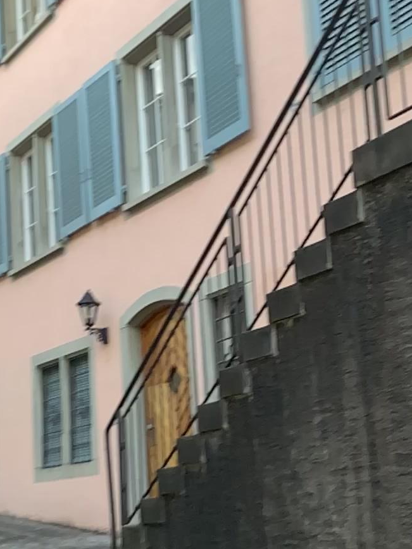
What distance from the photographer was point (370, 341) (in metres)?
4.82

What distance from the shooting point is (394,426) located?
183 inches

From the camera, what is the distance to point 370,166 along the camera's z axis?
486cm

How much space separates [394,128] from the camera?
4.76m

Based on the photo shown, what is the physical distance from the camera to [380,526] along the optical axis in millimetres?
4691
